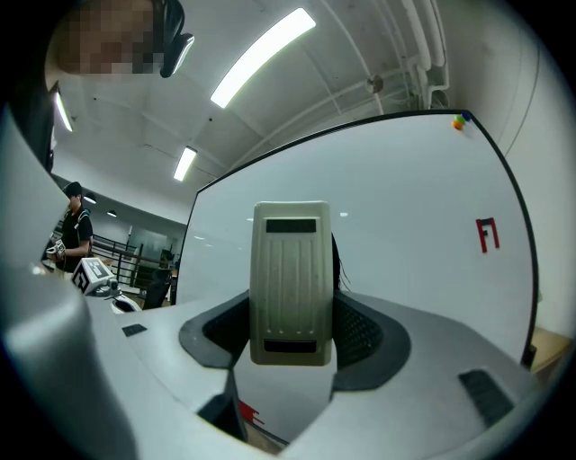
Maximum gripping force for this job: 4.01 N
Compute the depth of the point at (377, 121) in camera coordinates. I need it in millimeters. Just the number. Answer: 269
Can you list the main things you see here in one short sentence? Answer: I see a pale ribbed block held in dark gripper jaws, a whiteboard, ceiling lights, a person in a black cap and part of another person up close.
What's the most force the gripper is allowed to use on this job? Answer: The gripping force is limited to 4.01 N.
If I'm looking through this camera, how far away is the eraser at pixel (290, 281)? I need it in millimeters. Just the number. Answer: 79
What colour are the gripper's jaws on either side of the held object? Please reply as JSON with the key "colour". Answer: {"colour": "black"}
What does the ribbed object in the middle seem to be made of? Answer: Pale moulded plastic
